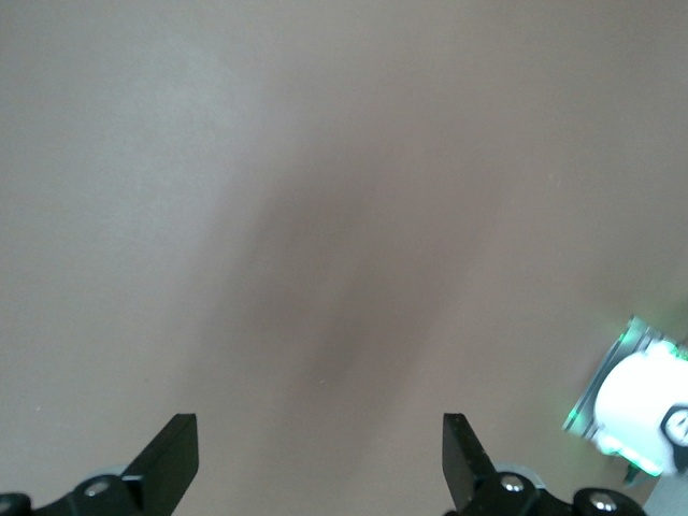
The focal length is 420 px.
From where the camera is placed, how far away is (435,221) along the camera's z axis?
0.480 m

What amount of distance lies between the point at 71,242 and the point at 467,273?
1.379 feet

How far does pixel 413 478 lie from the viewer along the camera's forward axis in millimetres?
551

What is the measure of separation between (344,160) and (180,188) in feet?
0.543

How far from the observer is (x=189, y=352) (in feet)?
1.421

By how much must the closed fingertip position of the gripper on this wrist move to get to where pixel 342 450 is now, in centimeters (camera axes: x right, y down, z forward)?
(0.4, 17.0, 34.7)

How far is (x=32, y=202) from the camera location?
1.200 ft

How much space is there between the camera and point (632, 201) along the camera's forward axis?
1.823 feet

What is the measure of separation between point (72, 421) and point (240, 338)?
0.183m

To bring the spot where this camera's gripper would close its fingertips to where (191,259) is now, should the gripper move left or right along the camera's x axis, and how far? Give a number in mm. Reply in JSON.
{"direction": "left", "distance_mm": 144}

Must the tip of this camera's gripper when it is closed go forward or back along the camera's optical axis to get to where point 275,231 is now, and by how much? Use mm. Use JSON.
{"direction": "forward", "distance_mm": 267}

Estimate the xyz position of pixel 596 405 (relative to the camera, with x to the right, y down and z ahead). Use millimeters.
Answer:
(368, 212, 610)

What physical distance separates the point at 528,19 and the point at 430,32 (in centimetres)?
12.2

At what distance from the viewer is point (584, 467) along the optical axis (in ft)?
2.100

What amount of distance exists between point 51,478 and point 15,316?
0.175 meters

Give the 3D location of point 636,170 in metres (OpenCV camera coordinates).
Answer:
(0.383, -0.122, 0.547)

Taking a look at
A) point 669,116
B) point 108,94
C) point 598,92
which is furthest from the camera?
point 669,116

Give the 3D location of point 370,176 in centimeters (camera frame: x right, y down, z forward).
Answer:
(2.5, -9.2, 44.7)

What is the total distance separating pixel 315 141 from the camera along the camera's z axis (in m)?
0.423

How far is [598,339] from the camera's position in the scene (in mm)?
591

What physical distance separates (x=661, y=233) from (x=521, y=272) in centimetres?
23.3

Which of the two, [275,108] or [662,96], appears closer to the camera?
[275,108]

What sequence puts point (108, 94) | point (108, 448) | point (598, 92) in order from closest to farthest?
point (108, 94), point (108, 448), point (598, 92)

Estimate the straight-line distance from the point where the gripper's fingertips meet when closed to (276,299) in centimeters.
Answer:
29.1

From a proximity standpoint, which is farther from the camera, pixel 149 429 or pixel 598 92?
pixel 598 92

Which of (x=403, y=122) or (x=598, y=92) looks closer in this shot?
(x=403, y=122)

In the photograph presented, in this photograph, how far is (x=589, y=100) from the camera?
0.504m
